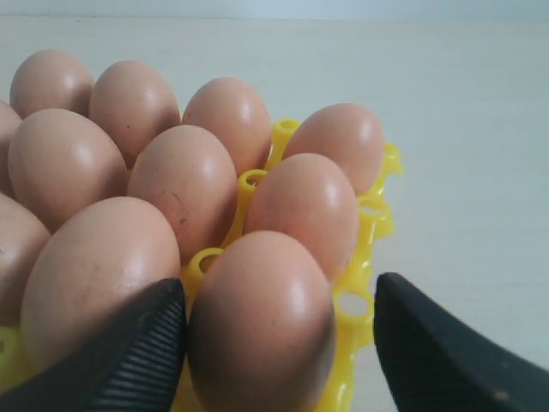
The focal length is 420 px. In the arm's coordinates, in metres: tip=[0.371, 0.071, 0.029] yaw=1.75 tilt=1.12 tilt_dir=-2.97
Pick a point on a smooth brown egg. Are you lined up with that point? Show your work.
Smooth brown egg: pixel (67, 166)
Where the gripper would land if lowered straight down: (279, 308)
Gap right in the image ≈ -0.077 m
Gap up in the image ≈ 0.056 m
Image right, in the arm's axes = (cos(yaw), sin(yaw)) = (cos(1.75), sin(1.75)) = (-0.178, 0.984)
Image up, in the arm's axes = (-sin(yaw), cos(yaw)) = (-0.984, -0.178)
Move = gap right × image right + gap up × image up = -0.077 × (-0.178, 0.984) + 0.056 × (-0.984, -0.178) = (-0.041, -0.086) m
Goal = tip + move = (0.371, 0.071) + (-0.041, -0.086) = (0.330, -0.015) m
Distance to move = √((-0.041)² + (-0.086)²) = 0.095 m
Lined up (within 0.02 m)? 0.095 ≥ 0.02, so no
